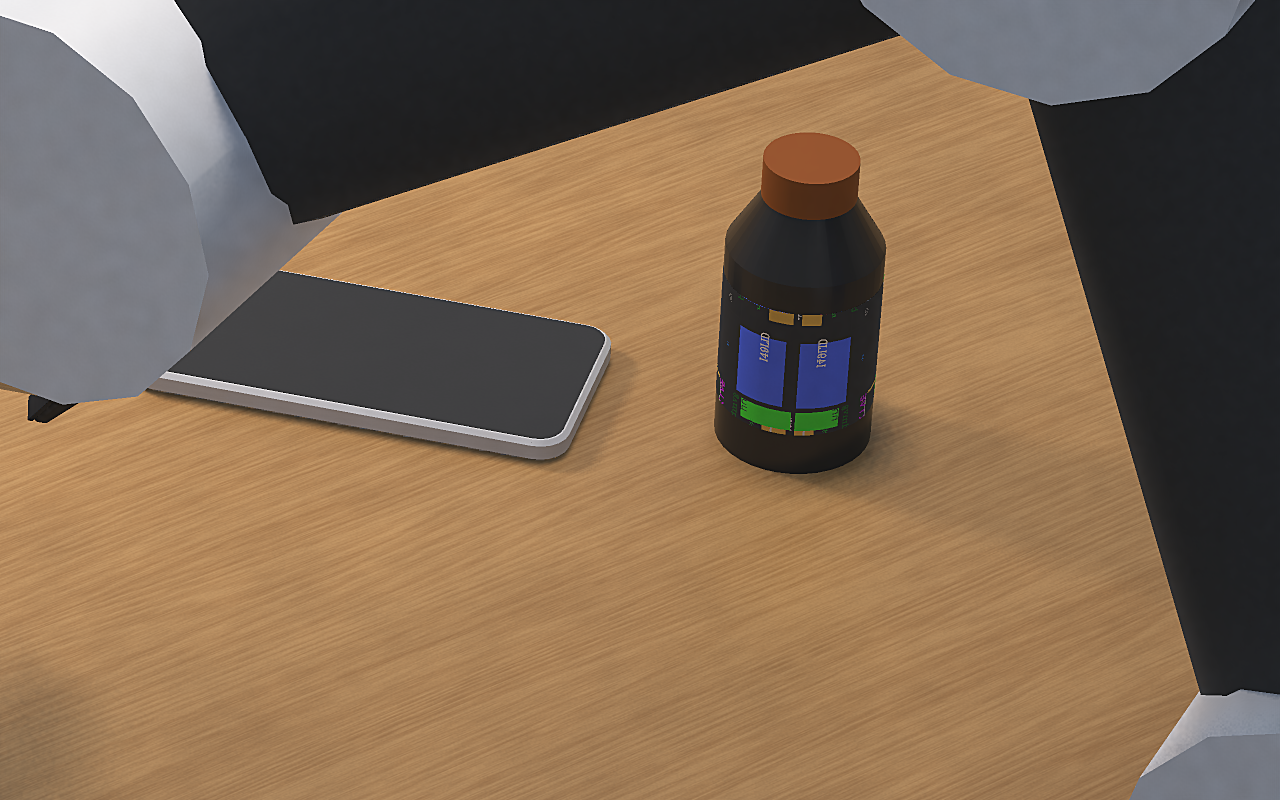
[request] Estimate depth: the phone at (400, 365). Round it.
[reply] 1.5 m
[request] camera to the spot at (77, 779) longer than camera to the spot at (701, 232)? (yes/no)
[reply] no
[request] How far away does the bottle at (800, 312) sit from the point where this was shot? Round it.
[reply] 1.4 m
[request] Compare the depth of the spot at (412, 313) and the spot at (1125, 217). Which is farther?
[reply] the spot at (412, 313)
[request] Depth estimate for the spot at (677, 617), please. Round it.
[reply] 1.4 m
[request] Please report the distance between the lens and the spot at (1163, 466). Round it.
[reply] 1.1 m
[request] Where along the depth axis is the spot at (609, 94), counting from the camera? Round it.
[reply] 1.1 m
